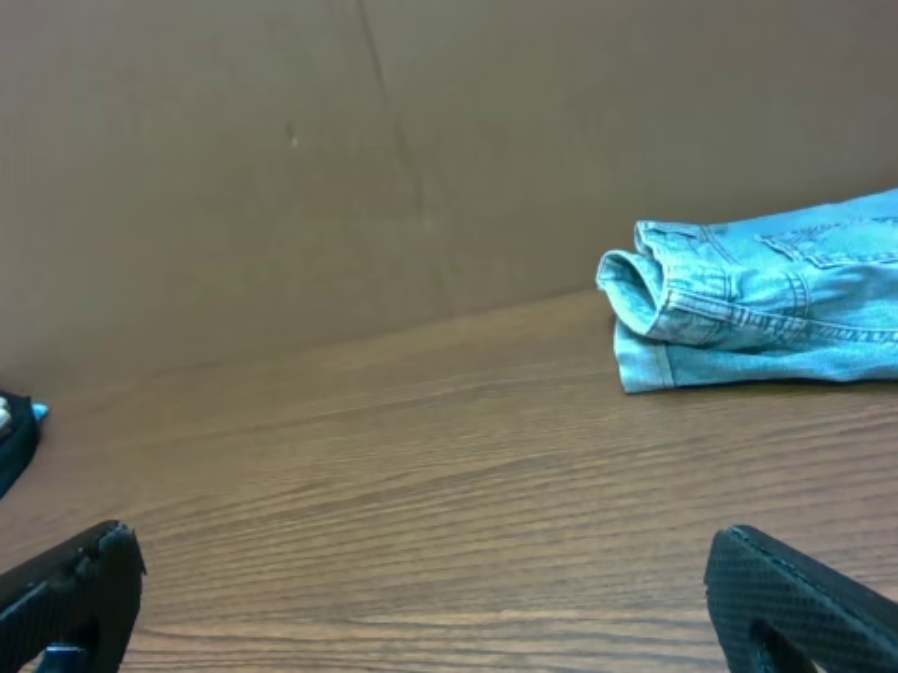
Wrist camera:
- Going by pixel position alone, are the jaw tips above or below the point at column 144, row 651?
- The jaw tips appear above the point at column 144, row 651 in the image.
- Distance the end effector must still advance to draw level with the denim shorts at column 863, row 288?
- Approximately 29.1 cm.
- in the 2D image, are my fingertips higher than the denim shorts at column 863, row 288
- No.
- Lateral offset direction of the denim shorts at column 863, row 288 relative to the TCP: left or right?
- It's right for the denim shorts at column 863, row 288.
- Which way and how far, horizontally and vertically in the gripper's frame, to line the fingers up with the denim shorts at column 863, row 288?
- The gripper should go 27.9 cm to the right and 6.2 cm down.
